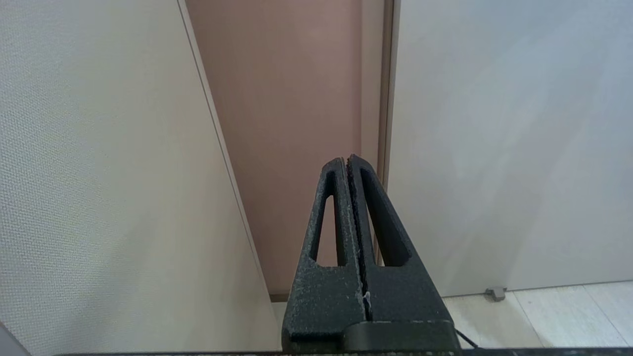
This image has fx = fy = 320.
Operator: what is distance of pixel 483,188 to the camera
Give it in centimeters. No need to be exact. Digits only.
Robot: 64
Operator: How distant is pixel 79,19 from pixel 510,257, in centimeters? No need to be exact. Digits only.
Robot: 88
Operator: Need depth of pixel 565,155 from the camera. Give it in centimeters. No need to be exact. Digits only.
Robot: 60
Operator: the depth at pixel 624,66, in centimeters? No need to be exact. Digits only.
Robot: 50
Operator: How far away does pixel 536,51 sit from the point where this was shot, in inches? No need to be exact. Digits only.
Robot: 19
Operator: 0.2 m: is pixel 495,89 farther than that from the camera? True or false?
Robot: True
